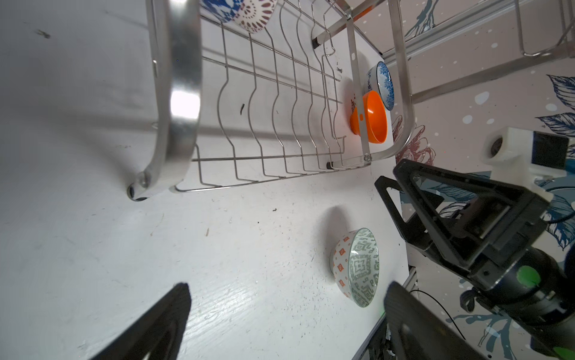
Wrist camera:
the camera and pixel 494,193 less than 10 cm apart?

Nope

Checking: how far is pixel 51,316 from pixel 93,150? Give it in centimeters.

Approx. 11.1 cm

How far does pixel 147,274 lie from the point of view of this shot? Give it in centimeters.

Approx. 17.7 cm

